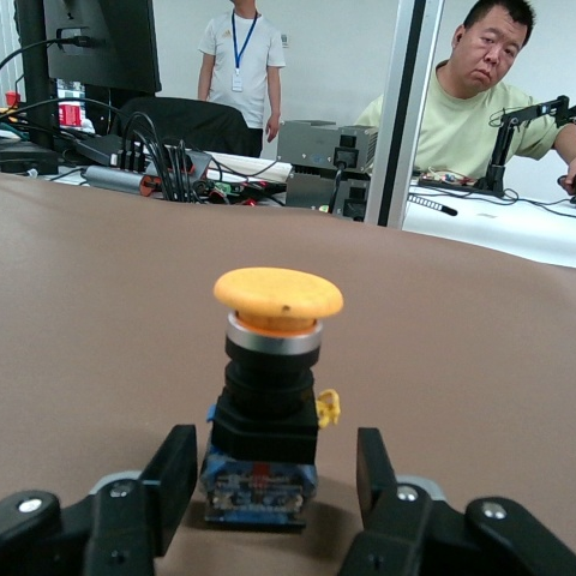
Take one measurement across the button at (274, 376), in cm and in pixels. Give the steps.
Real span ≈ 7.7 cm
Edges: (264, 525), (282, 269)
Apparent span = √((282 − 264)² + (525 − 269)²) = 257 px
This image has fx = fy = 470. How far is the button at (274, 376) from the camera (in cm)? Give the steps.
Distance from the camera = focal length × real span ÷ apparent span = 470 × 7.7 ÷ 257 = 14.1 cm
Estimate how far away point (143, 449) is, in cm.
17.4
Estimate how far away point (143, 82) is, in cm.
76.6
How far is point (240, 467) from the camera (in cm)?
13.2
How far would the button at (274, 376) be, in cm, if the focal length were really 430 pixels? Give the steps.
Distance from the camera = focal length × real span ÷ apparent span = 430 × 7.7 ÷ 257 = 12.9 cm
